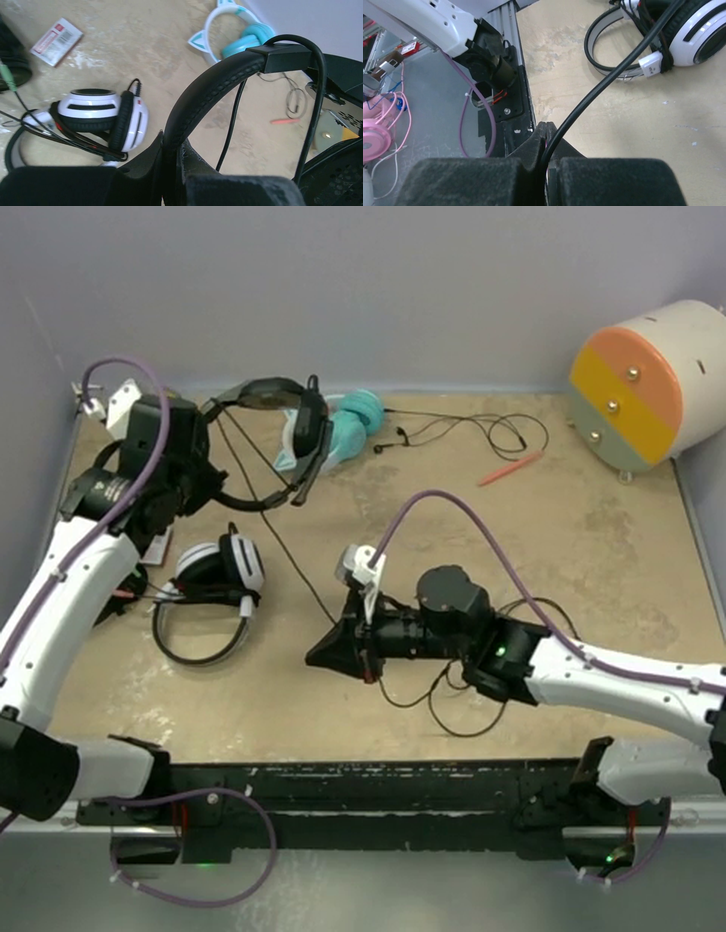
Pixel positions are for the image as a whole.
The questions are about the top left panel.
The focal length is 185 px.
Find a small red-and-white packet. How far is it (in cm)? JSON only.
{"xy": [55, 35], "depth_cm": 29.6}
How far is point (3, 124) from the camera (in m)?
0.285
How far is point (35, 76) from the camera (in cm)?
29.8
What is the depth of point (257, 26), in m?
0.441
